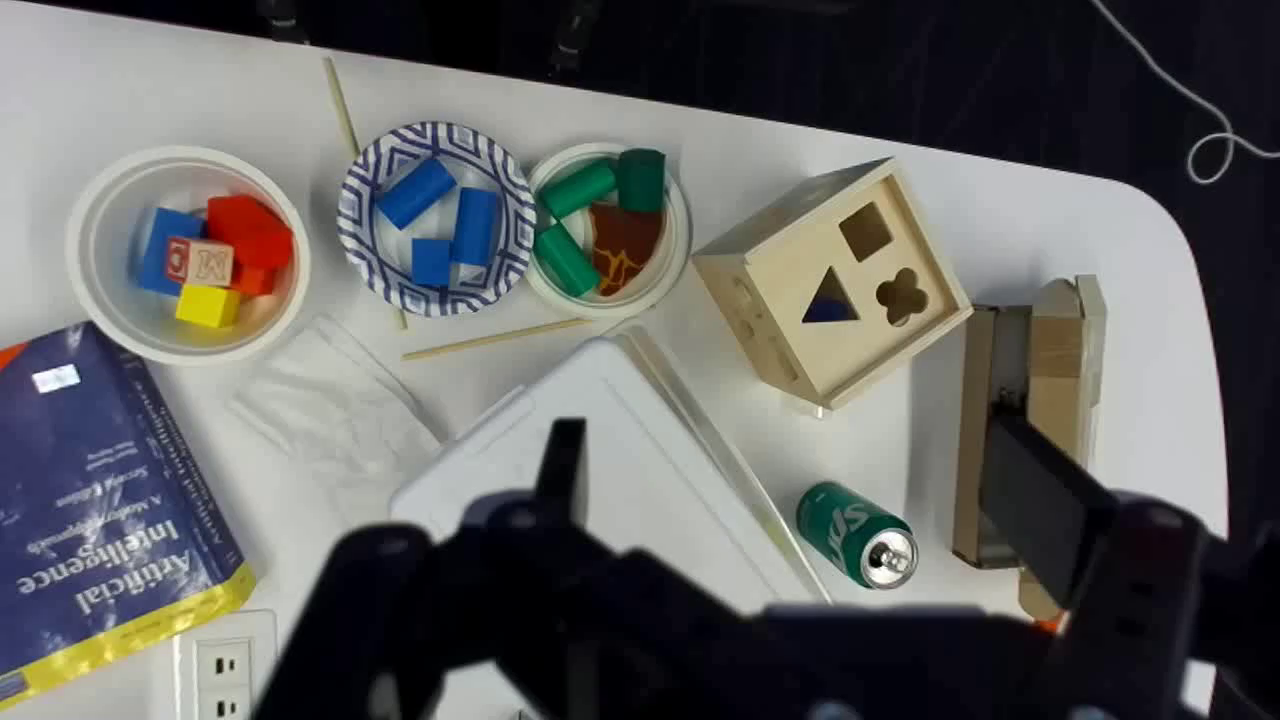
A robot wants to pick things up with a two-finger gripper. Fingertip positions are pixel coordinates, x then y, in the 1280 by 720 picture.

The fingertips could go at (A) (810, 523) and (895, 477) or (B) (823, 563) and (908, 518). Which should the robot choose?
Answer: B

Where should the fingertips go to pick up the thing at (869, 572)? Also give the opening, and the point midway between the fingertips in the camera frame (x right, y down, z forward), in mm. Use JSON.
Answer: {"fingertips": [[845, 588], [894, 503]], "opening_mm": 85, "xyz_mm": [196, 159, 639]}

